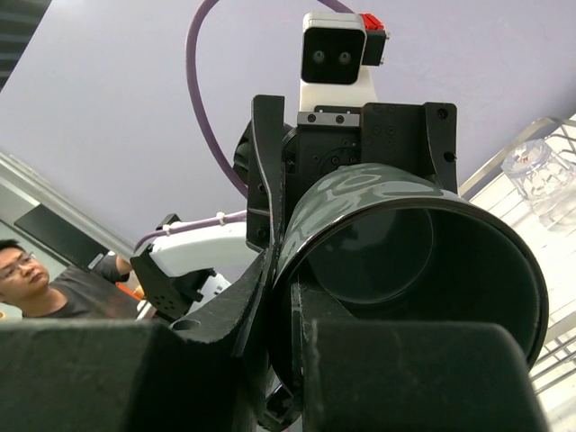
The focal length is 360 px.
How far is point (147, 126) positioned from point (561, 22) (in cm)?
81.1

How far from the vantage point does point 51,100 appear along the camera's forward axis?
0.715m

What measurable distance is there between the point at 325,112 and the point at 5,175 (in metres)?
0.825

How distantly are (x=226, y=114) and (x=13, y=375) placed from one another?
72.7 centimetres

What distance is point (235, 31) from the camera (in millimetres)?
655

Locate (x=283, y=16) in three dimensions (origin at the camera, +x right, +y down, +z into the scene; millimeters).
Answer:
(-21, -362, 643)

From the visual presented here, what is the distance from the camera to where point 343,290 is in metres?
0.175

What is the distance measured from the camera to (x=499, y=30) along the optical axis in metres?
0.641

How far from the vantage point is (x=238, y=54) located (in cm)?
67.1

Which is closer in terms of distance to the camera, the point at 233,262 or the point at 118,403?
the point at 118,403

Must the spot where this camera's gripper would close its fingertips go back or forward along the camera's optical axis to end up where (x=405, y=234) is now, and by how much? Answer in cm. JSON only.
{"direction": "forward", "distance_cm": 2.5}

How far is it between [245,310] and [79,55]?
79.6cm

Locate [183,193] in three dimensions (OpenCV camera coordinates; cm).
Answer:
(-24.9, -4.7, 78.6)

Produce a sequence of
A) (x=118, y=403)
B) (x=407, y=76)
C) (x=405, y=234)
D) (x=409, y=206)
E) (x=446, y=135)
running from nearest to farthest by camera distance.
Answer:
1. (x=118, y=403)
2. (x=409, y=206)
3. (x=405, y=234)
4. (x=446, y=135)
5. (x=407, y=76)

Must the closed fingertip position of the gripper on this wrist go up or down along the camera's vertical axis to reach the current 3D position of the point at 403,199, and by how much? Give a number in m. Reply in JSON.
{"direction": "up", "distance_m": 0.023}

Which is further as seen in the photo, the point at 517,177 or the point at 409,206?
the point at 517,177

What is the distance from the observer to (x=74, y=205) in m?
0.801

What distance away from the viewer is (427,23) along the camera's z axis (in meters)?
0.641

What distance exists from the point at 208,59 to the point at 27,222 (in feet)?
1.973

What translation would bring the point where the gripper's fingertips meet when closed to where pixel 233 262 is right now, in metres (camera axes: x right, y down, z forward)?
(-0.071, 0.041, 0.290)

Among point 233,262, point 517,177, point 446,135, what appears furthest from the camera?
point 517,177

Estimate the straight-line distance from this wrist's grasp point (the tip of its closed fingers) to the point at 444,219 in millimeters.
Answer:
76

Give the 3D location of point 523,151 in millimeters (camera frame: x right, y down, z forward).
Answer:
(333, -91, 511)

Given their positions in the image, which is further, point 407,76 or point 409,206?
point 407,76

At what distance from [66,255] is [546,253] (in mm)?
1009

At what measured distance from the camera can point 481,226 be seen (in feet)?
0.426

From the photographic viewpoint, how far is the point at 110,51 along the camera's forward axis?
2.217 ft
